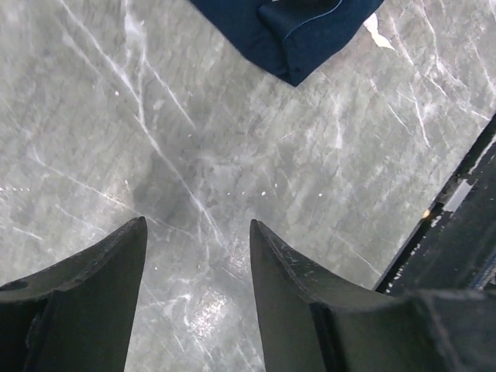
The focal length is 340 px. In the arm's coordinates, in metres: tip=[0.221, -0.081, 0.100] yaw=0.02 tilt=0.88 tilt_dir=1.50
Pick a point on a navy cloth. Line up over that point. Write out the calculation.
Navy cloth: pixel (286, 34)
Going straight down, the gripper lands at: (189, 211)
Offset right in the picture ≈ 0.059 m
Offset up in the picture ≈ 0.115 m
Picture right, in the arm's axes = (cos(yaw), sin(yaw)) = (cos(0.02), sin(0.02)) = (1.000, 0.020)
Picture up, in the arm's axes = (-sin(yaw), cos(yaw)) = (-0.020, 1.000)
Move = offset right × picture right + offset up × picture up = 0.059 × (1.000, 0.020) + 0.115 × (-0.020, 1.000) = (0.057, 0.116) m
New position = tip + move = (0.221, -0.081) + (0.057, 0.116) = (0.278, 0.035) m
Length of the move = √(0.057² + 0.116²) = 0.129 m
Lined up already (within 0.02 m)? 0.129 ≥ 0.02, so no
